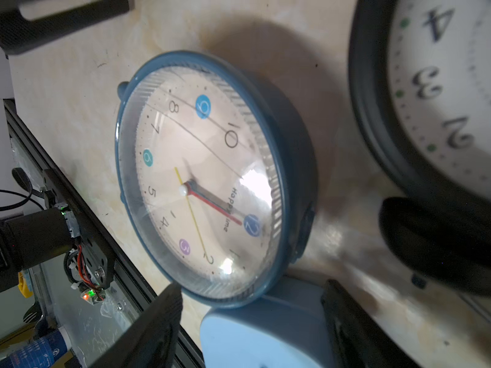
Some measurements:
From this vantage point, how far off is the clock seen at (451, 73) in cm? Roughly 4.7 centimetres
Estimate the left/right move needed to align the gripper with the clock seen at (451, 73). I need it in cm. Right by 4.5 centimetres
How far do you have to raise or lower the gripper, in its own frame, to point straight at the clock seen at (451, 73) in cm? Up by 8.7 centimetres
